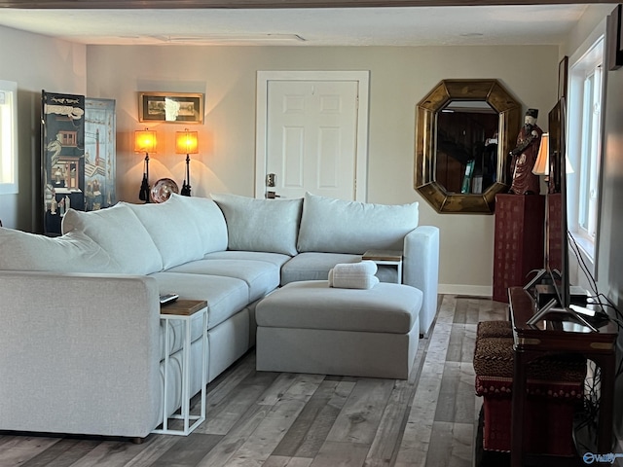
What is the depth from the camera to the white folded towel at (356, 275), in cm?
496.9
